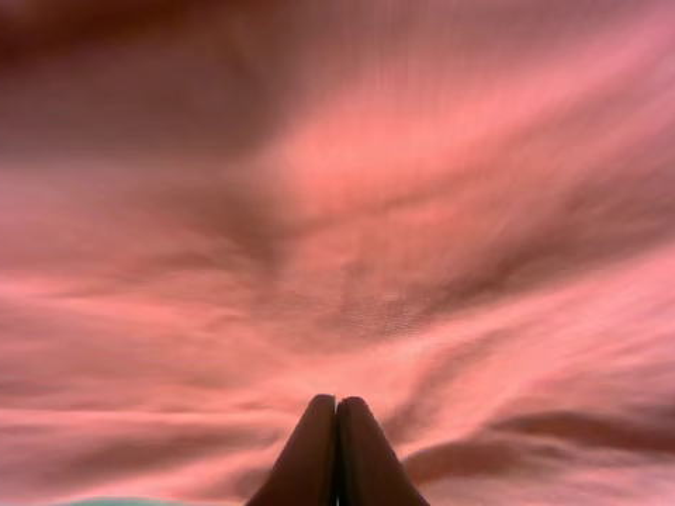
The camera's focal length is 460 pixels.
Question: From this vantage point, how far off is the spot at pixel column 189, row 115?
Answer: 4 inches

Question: Identify the one closer to the camera: the spot at pixel column 442, row 352 or the spot at pixel column 280, row 58.
Answer: the spot at pixel column 280, row 58

Question: depth of the spot at pixel column 24, row 250
Answer: 5 inches

Question: Calculate the distance from the spot at pixel column 608, row 141 to the spot at pixel column 44, row 399.
Answer: 7 inches

Question: Please give distance of the spot at pixel column 189, row 115 from the spot at pixel column 280, row 58.
Answer: 1 inch

